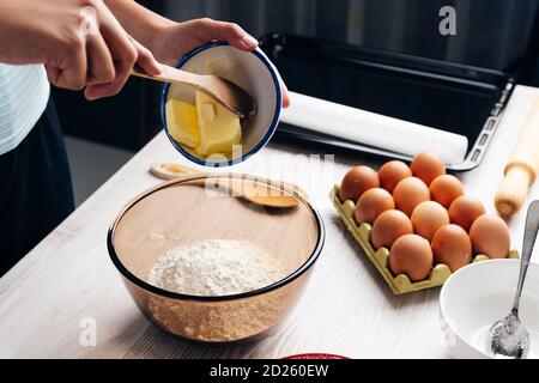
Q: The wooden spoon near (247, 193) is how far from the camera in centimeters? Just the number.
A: 118.6
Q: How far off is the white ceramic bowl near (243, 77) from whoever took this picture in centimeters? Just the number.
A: 117.9
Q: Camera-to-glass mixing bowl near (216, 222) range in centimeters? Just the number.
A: 117.5
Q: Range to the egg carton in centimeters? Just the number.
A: 115.8
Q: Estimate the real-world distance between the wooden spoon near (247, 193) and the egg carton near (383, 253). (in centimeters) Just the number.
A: 16.2
